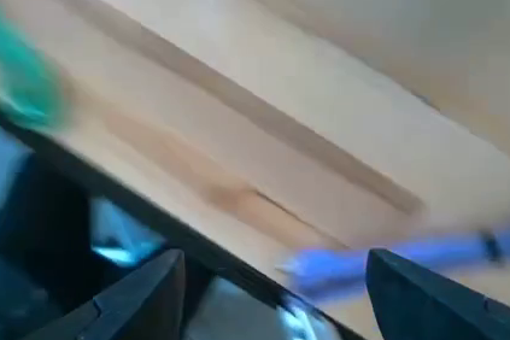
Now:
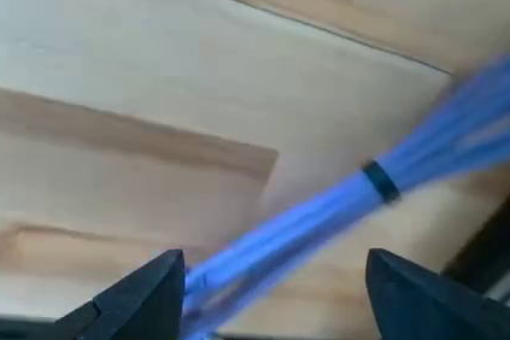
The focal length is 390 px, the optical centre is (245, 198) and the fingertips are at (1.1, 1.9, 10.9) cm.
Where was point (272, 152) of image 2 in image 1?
[421, 203]
